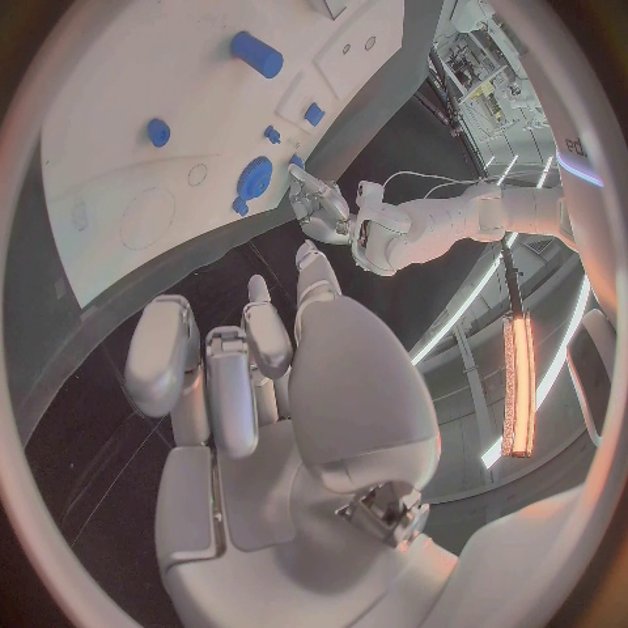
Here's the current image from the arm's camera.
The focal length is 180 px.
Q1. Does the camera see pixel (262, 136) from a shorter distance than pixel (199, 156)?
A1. No

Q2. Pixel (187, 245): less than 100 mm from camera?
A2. No

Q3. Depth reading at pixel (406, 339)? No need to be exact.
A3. About 1186 mm

